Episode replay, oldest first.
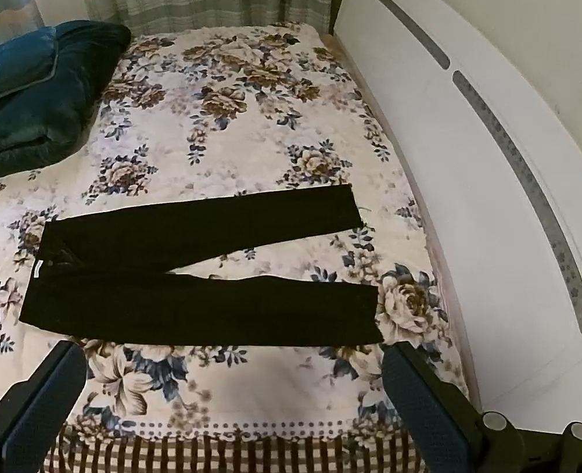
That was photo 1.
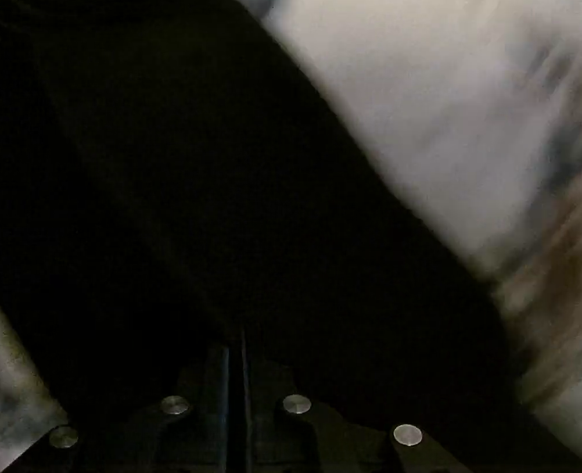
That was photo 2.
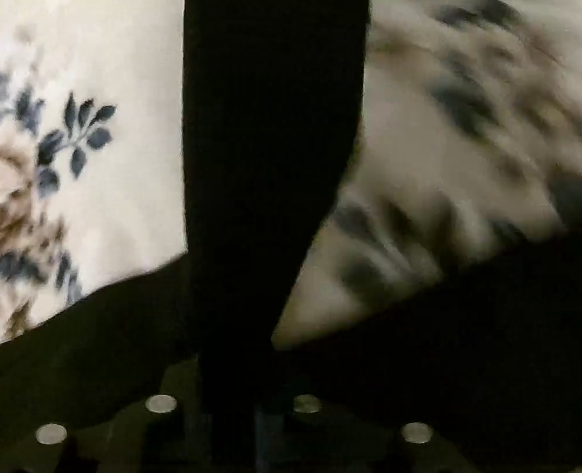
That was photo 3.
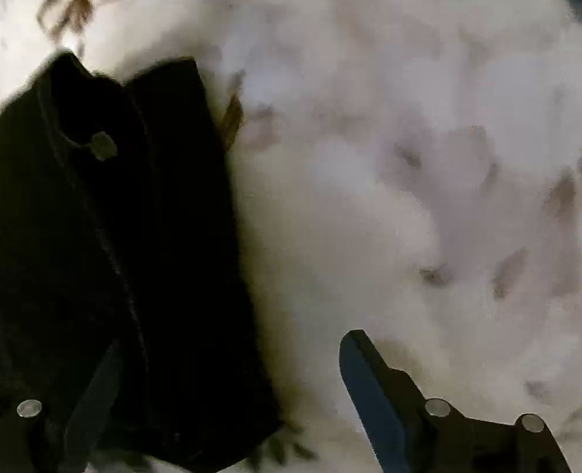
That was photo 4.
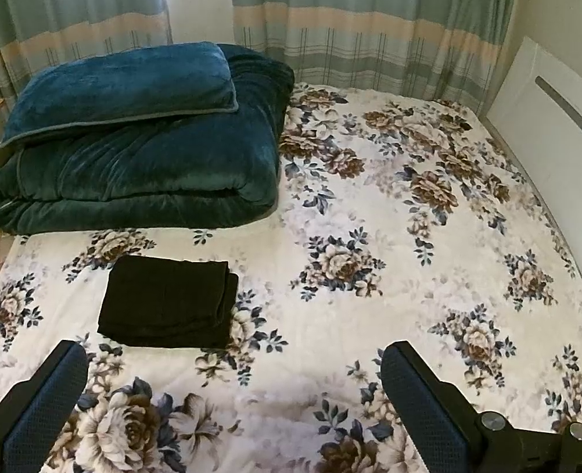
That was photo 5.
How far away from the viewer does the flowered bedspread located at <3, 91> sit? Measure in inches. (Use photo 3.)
About 7.9 inches
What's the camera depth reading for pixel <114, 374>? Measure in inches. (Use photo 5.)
About 23.2 inches
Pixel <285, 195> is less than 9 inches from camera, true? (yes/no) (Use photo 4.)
Yes
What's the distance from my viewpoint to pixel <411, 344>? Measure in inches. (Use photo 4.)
About 5.8 inches
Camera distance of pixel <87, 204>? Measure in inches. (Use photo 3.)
About 7.3 inches
